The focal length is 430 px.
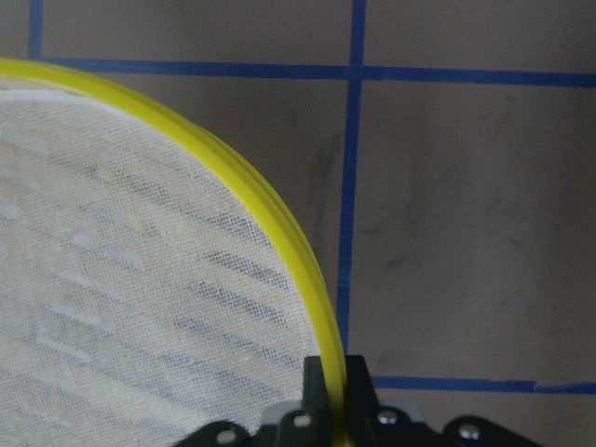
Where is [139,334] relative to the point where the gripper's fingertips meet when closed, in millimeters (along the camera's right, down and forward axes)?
(-76, -15, 10)

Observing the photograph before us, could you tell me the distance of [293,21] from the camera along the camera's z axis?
1.021ft

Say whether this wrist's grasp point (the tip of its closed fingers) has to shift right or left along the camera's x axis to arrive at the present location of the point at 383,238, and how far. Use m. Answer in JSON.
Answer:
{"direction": "right", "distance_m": 0.049}

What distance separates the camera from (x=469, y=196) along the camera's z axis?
1.048 feet

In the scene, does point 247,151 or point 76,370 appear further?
point 247,151

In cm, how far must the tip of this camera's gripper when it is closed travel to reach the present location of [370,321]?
17.2

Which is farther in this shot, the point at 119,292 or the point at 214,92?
the point at 214,92

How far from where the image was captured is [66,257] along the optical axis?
0.169 metres

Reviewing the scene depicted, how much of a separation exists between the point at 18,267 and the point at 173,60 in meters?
0.198

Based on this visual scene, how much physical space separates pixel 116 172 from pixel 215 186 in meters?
0.037

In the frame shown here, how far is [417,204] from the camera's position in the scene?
0.320 meters

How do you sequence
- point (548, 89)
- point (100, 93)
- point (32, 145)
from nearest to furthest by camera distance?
point (100, 93) → point (32, 145) → point (548, 89)

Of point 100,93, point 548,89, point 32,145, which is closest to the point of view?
point 100,93

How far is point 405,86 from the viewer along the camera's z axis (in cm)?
31.4

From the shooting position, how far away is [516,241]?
0.321 meters

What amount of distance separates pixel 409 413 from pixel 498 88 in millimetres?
273

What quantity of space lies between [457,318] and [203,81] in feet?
0.851

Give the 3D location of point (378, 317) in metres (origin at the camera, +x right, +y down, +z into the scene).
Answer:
(0.057, 0.073, 0.326)

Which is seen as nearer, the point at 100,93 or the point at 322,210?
the point at 100,93

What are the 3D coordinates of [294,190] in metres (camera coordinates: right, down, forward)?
(-0.007, -0.022, 0.320)

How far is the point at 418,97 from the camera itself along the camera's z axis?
315 millimetres

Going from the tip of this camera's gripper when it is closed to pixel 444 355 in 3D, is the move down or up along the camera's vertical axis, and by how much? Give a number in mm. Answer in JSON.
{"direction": "down", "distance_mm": 43}

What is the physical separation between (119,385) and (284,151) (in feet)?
0.643

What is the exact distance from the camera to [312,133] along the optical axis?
31.7cm

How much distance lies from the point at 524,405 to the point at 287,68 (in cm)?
31.3

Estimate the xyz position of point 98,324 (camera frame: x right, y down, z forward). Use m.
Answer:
(-0.082, 0.042, 0.172)

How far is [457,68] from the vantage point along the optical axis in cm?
31.3
